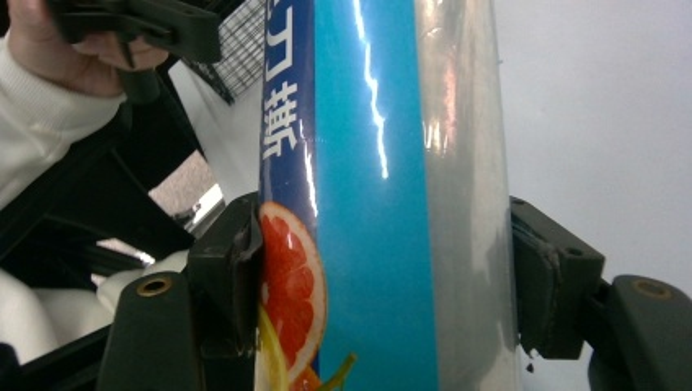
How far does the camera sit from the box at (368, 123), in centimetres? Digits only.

6.7

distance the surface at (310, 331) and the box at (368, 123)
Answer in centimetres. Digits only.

4.1

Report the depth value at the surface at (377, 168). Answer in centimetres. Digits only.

6.6

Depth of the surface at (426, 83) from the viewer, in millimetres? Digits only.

67

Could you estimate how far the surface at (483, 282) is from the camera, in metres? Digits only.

0.068

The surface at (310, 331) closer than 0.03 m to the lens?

no

